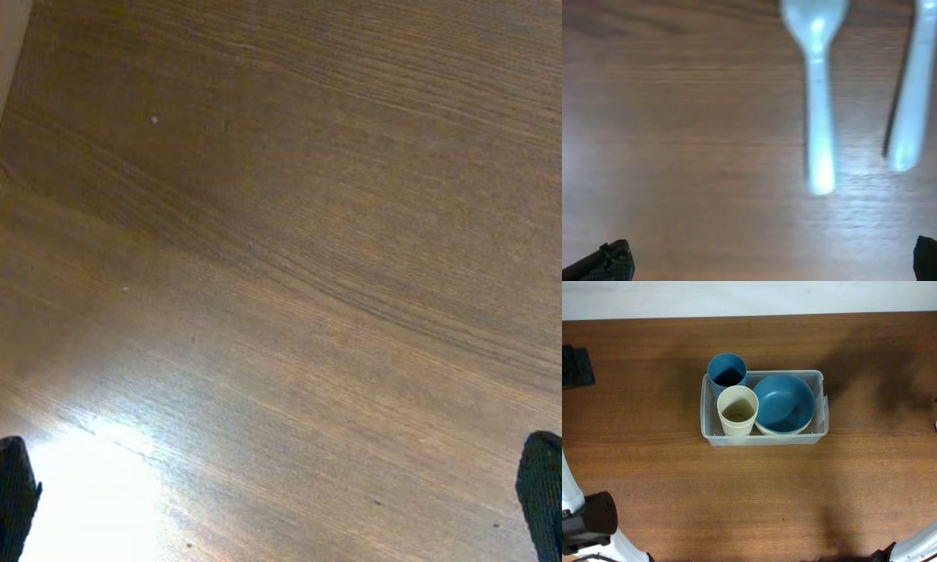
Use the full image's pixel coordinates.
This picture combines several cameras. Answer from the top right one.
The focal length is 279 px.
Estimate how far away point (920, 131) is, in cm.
18.2
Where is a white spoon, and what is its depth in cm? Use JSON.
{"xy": [815, 94], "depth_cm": 17.7}
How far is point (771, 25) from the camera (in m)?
0.162
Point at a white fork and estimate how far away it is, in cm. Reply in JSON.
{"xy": [914, 86], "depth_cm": 16.9}
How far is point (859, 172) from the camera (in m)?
0.207
